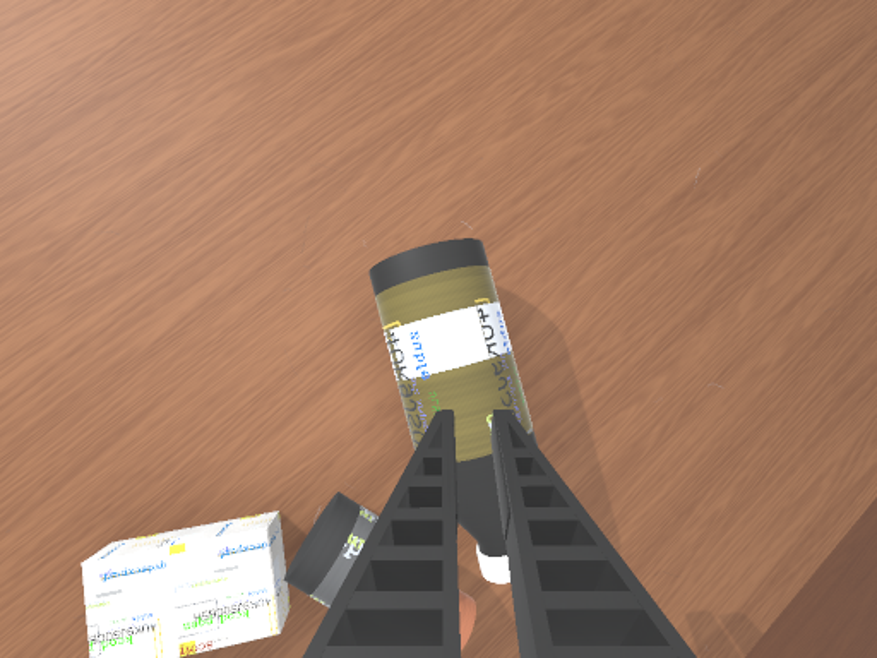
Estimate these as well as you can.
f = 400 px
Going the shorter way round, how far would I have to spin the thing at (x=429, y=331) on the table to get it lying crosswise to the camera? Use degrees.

75 degrees.

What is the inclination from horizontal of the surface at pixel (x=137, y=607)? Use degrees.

0 degrees.

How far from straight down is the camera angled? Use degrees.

9 degrees.

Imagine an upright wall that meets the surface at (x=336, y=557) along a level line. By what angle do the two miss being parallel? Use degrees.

76 degrees.

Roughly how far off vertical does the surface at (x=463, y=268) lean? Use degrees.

68 degrees.

